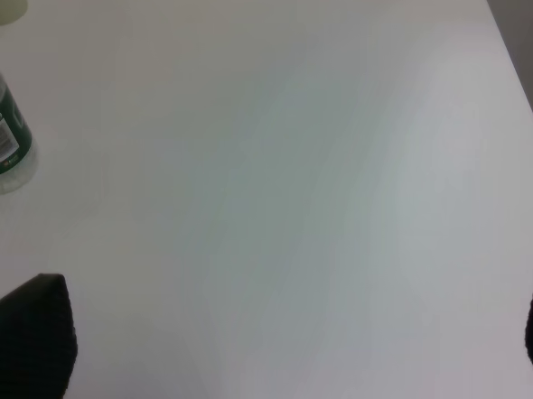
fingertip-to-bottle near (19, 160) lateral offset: left: 0.20 metres
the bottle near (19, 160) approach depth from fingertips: 0.28 metres
